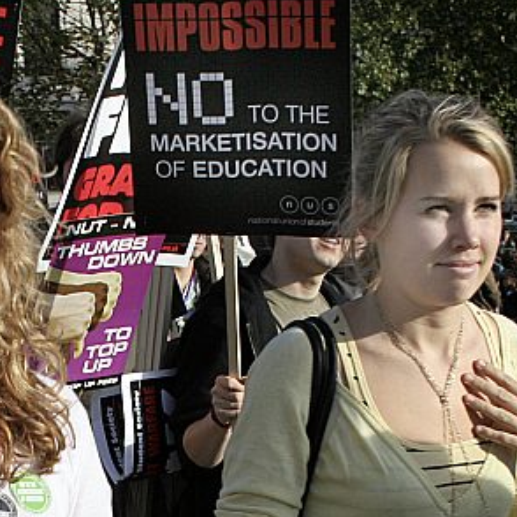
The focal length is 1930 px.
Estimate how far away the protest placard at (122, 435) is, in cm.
520.7
